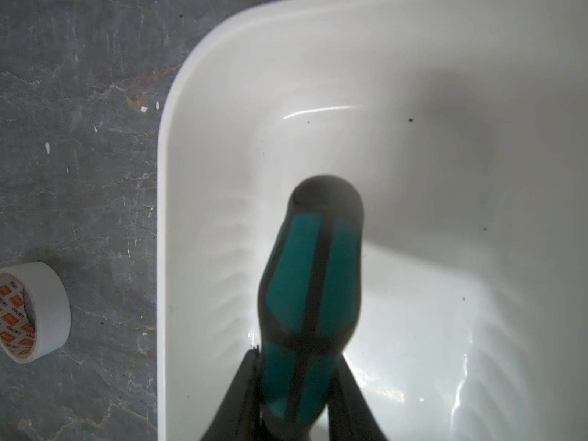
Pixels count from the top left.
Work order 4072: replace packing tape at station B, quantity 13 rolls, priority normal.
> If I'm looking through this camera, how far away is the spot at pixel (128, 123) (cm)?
~20.4 cm
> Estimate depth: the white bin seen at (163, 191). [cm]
~11.0 cm
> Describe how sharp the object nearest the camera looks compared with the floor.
Slightly blurry, floor sharper.
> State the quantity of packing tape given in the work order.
The work order gives a quantity of 13 rolls.
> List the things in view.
A teal and black handle-shaped object, dark gripper fingers, a white plastic tub, a roll of tape and a grey floor are in view.
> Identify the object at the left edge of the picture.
It is a roll of white tape with an orange printed pattern inside its core.
